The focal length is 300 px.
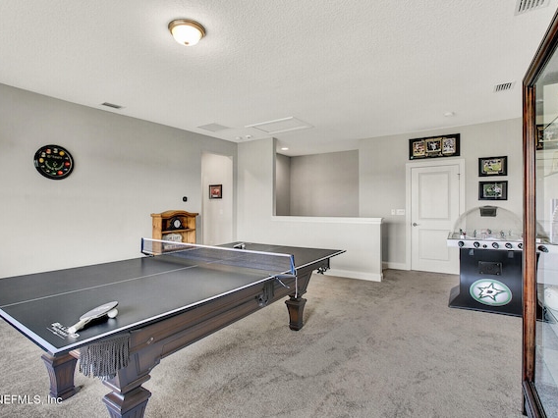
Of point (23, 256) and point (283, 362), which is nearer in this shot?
point (283, 362)

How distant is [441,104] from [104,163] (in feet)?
15.5

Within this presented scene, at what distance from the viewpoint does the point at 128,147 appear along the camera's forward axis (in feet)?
15.0

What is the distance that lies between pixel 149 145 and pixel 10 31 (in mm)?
2599

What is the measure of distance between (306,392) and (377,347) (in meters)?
0.93

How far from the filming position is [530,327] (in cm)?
177

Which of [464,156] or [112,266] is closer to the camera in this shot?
[112,266]

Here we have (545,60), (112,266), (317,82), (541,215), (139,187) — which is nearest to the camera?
(545,60)

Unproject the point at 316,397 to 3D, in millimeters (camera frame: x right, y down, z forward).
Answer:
(242, 1220, 1973)

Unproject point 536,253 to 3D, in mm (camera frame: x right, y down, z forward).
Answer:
(1560, 271, 1892)

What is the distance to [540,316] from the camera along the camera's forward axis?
1861mm

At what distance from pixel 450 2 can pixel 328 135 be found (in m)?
3.87

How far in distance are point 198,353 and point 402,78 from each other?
334cm

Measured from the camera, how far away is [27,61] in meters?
2.77

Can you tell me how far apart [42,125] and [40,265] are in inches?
67.4

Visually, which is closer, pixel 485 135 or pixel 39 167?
pixel 39 167

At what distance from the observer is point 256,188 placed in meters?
6.40

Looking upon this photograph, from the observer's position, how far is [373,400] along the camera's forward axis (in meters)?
1.96

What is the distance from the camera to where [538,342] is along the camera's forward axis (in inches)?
72.1

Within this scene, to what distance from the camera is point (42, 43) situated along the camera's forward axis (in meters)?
2.47

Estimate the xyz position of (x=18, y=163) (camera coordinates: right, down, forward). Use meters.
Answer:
(-3.02, -0.53, 3.43)

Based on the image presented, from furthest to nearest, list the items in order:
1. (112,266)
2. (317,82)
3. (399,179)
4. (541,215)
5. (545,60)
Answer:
(399,179)
(317,82)
(112,266)
(541,215)
(545,60)

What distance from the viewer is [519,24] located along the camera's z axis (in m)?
2.34
